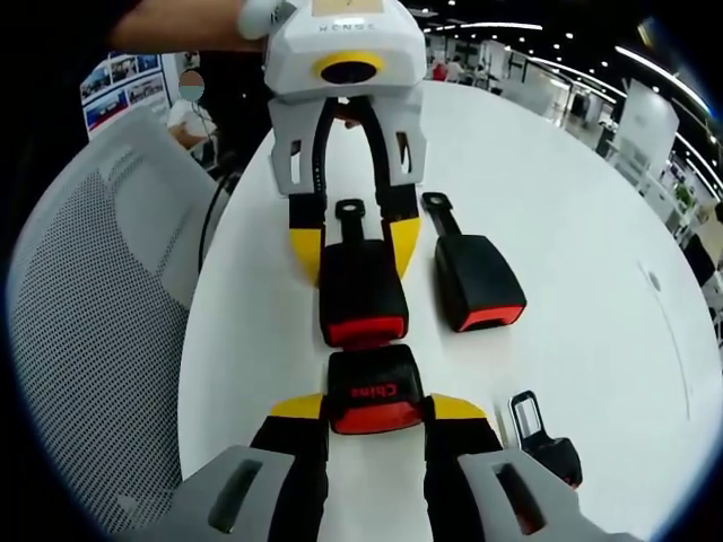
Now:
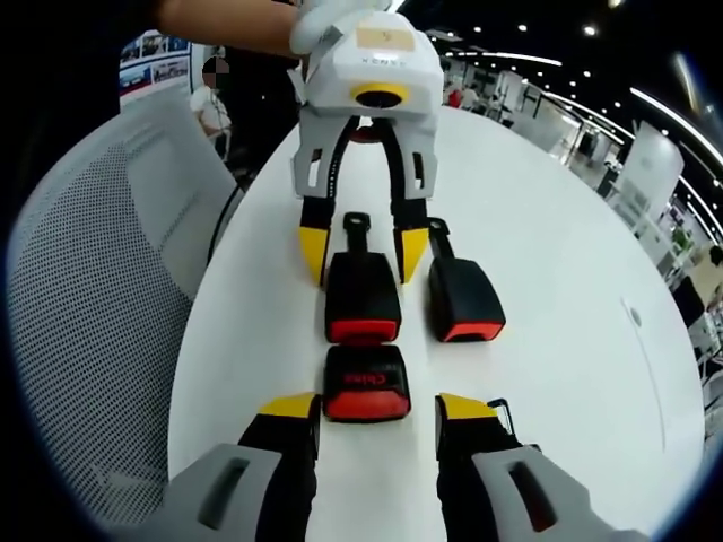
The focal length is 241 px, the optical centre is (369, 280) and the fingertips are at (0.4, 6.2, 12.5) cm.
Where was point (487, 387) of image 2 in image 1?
[511, 377]
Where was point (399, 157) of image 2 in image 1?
[381, 139]
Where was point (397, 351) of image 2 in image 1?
[407, 350]
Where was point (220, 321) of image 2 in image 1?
[218, 331]
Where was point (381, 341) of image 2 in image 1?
[389, 340]
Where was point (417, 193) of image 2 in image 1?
[404, 178]
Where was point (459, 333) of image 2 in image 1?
[476, 321]
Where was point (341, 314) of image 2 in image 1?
[340, 316]
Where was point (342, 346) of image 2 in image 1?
[345, 351]
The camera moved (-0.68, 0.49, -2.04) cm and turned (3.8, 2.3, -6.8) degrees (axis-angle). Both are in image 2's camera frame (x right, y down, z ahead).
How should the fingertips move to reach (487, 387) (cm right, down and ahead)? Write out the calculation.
Match in image 1: (511, 377)
Lens distortion: too large to triangulate
Depth ≈ 15.5 cm
Right of the camera ≈ 9.1 cm
Down from the camera ≈ 8.2 cm
From the fingertips = (right, down, depth) - fingertips = (9.1, 8.2, 15.5) - (0.4, 6.2, 12.5) = (8.7, 2.0, 3.0) cm
Would closing now pinch that exact spot? no
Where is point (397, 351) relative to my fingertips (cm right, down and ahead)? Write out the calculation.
Match in image 1: (407, 350)
Lens distortion: small
Without the rotation = (407, 350) rotated by (-3.8, -2.3, 6.8) degrees = (388, 371)
Disparity in y = 371 - 351 = 20 px
Pixels from centre = 371 - 280 = 91 px
Depth = (focal length × move down - pixels from centre × move ahead) / disparity = (241 × 0.49 - 91 × (-2.04)) / 20 = (118.09 - (-185.64)) / 20 = 303.73 / 20 = 15.2 cm
Right of the camera ≈ 1.8 cm
Down from the camera ≈ 4.7 cm
From the fingertips = (right, down, depth) - fingertips = (1.8, 4.7, 15.2) - (0.4, 6.2, 12.5) = (1.4, -1.5, 2.7) cm
Would closing now pinch that exact spot? no
